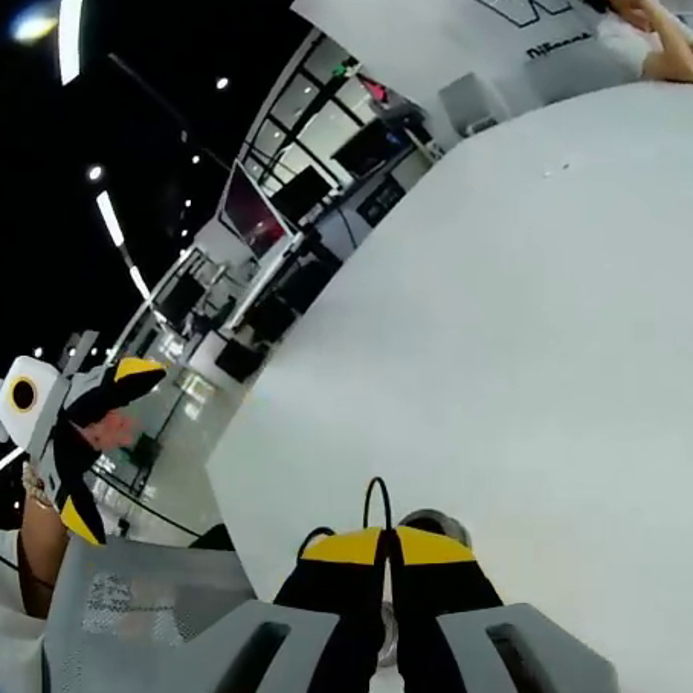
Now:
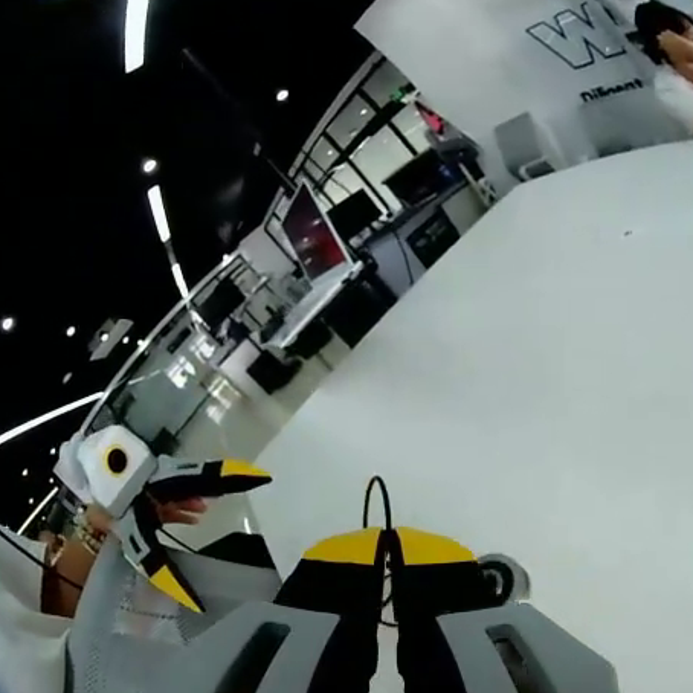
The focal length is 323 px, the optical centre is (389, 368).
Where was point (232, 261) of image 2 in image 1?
[190, 256]
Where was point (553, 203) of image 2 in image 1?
[494, 152]
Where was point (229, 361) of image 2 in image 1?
[197, 355]
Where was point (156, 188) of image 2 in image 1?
[104, 194]
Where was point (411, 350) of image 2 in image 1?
[352, 310]
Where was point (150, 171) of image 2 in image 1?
[96, 178]
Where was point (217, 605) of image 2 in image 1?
[187, 596]
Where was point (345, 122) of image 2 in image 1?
[289, 103]
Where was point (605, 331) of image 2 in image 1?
[544, 259]
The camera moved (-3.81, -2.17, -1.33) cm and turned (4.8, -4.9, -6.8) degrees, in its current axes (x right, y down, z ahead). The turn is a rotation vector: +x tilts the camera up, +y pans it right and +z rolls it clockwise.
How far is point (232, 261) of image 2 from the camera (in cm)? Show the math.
In image 1: (190, 256)
Lens distortion: too large to triangulate
Depth by eye ≈ 478.0 cm
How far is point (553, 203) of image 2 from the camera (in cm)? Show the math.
In image 1: (494, 152)
Lens distortion: too large to triangulate
Depth by eye ≈ 59.0 cm
